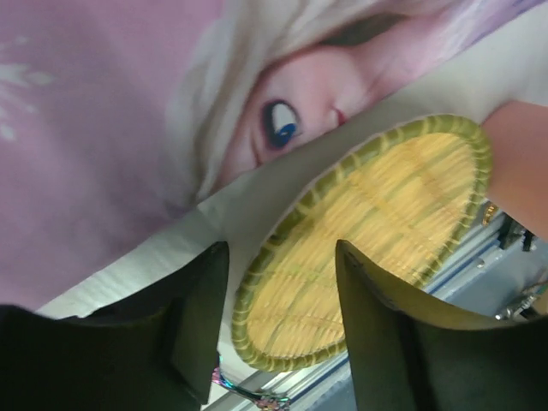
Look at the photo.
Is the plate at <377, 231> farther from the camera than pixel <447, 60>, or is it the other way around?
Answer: the plate at <377, 231>
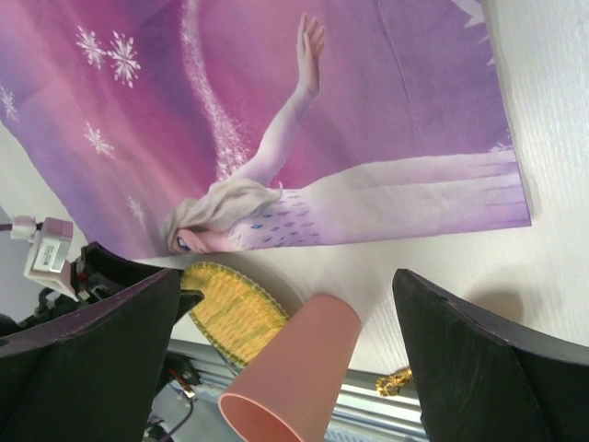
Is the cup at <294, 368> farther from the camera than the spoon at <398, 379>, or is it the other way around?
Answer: the spoon
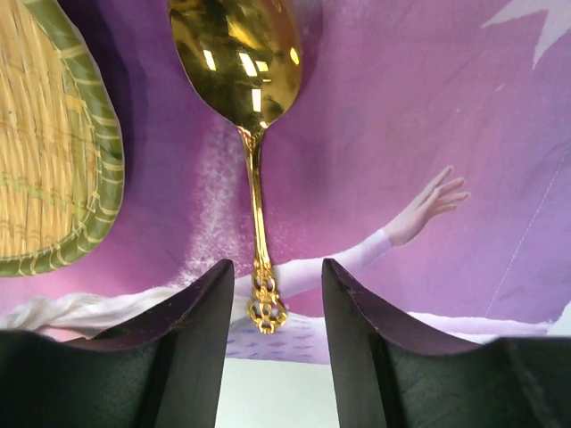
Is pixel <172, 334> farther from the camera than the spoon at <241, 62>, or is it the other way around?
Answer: the spoon at <241, 62>
